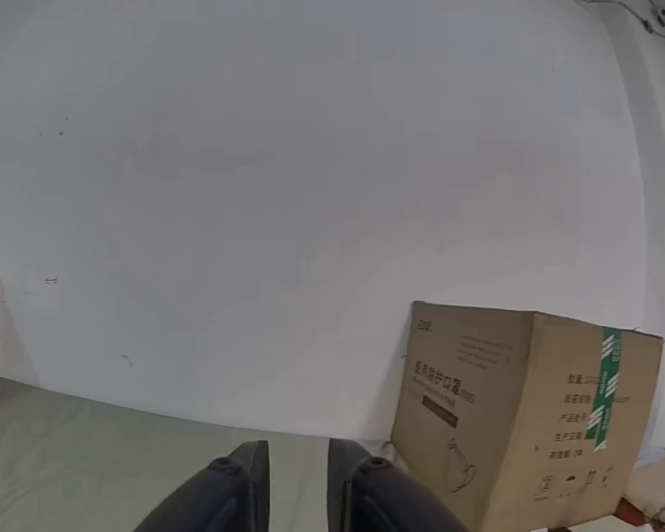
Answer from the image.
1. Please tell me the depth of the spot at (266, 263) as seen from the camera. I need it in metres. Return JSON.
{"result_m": 1.117}
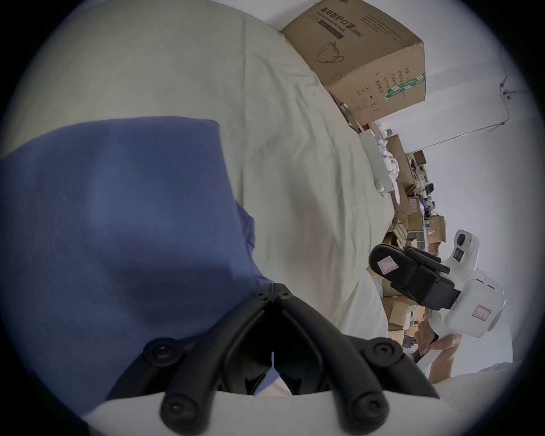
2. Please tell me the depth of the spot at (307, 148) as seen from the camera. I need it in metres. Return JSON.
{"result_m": 0.218}
